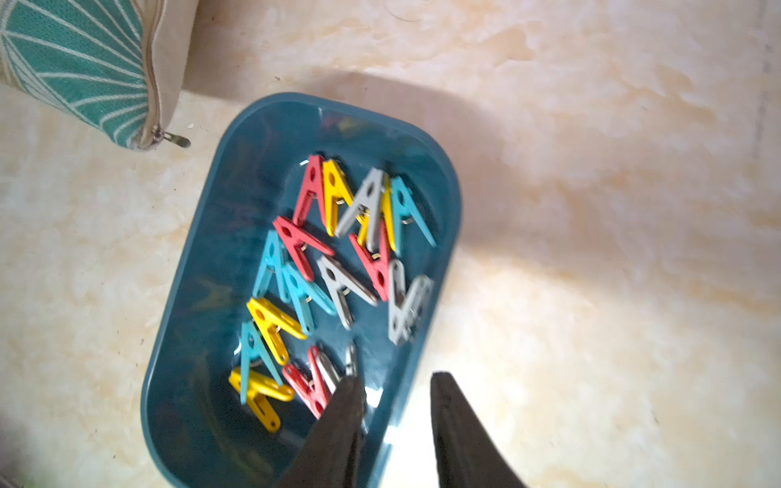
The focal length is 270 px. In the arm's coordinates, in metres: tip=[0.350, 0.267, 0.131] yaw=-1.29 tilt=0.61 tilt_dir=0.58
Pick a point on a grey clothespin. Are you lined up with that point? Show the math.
Grey clothespin: pixel (408, 310)
Where the gripper would land if lowered vertically: (421, 352)
Offset right in the picture ~ -0.014 m
Offset up in the picture ~ 0.017 m
Picture right, in the arm's axes = (cos(yaw), sin(yaw)) = (cos(-1.29), sin(-1.29)) = (0.277, -0.961)
Picture up, in the arm's axes = (-sin(yaw), cos(yaw)) = (0.961, 0.277)
Move = offset right * picture right + offset up * picture up = -0.014 * (0.277, -0.961) + 0.017 * (0.961, 0.277) = (0.012, 0.018) m
Target = tip + move = (0.350, 0.267) + (0.012, 0.018) = (0.362, 0.285) m
Length of the move = sqrt(0.012**2 + 0.018**2) = 0.022 m
Lined up (within 0.02 m)? 0.022 >= 0.02, so no
